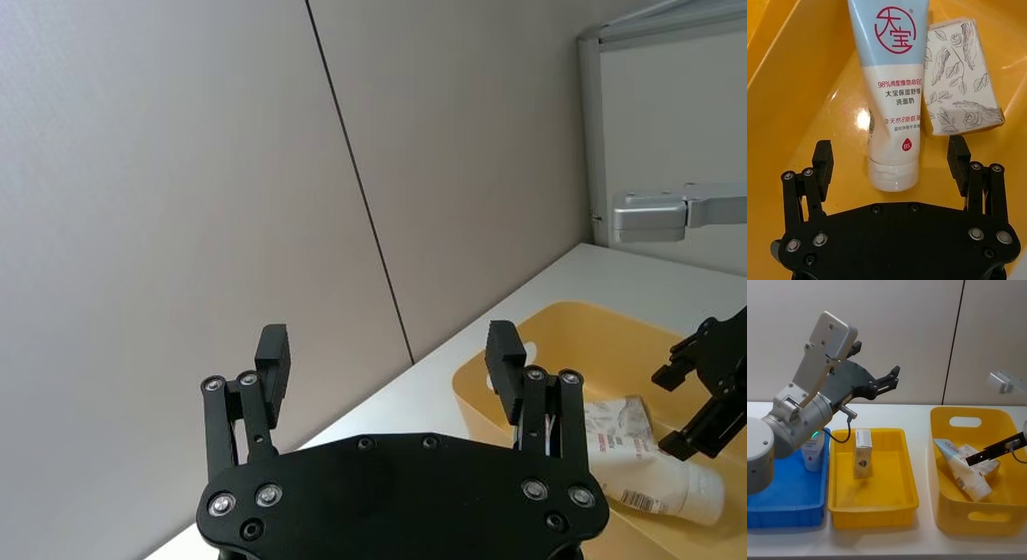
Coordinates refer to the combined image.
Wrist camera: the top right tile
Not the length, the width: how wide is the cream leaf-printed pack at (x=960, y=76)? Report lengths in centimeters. ~5.2 cm.
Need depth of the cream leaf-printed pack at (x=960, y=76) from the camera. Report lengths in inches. ~8.6 in.
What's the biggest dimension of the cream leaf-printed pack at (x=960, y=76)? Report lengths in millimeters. ~91 mm.
